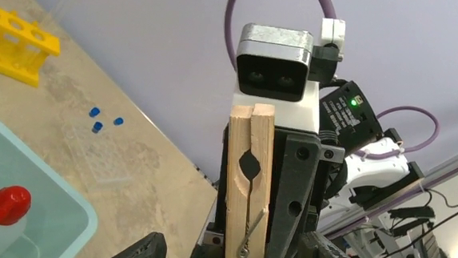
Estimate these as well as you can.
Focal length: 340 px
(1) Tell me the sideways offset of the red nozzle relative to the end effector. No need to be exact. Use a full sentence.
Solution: Lining my fingers up with the red nozzle takes a sideways move of 23 cm to the left.
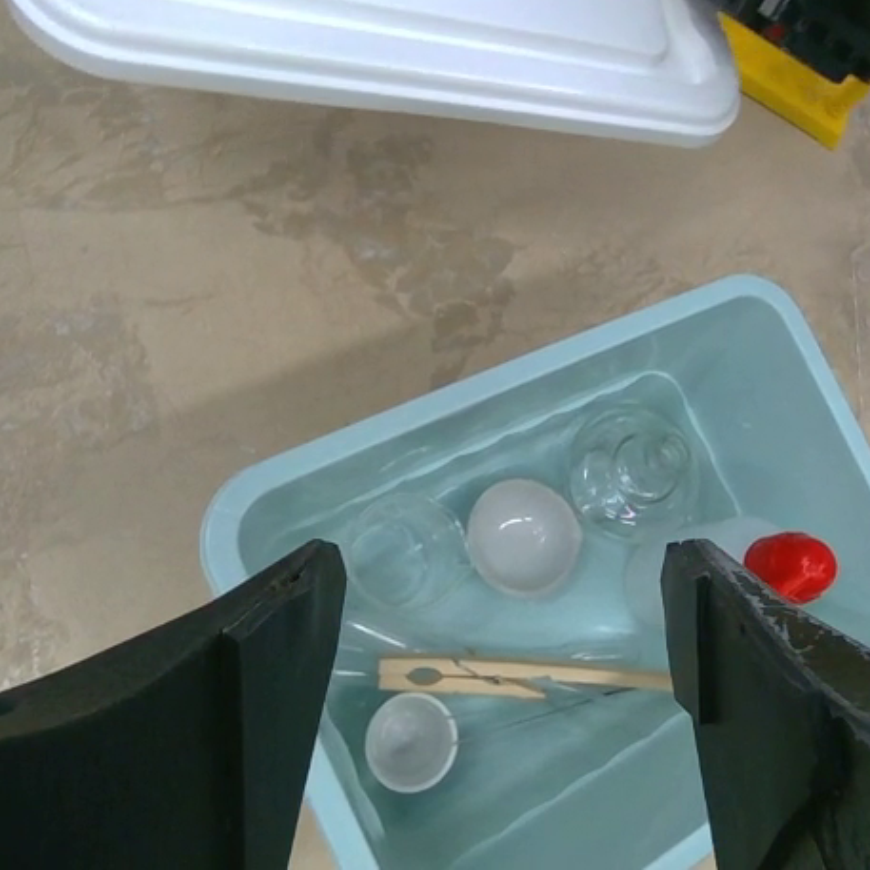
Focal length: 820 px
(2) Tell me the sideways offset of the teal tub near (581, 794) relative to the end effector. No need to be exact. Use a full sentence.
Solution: Lining my fingers up with the teal tub takes a sideways move of 2 cm to the right.
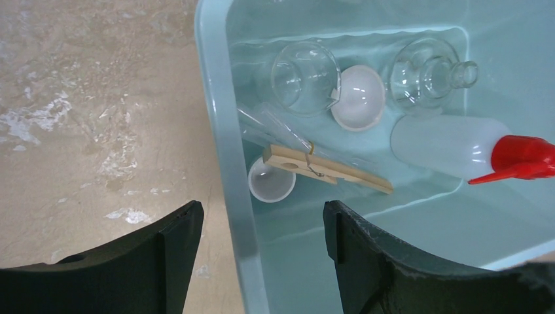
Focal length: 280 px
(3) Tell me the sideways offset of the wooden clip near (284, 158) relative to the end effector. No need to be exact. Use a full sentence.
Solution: Lining my fingers up with the wooden clip takes a sideways move of 1 cm to the right.
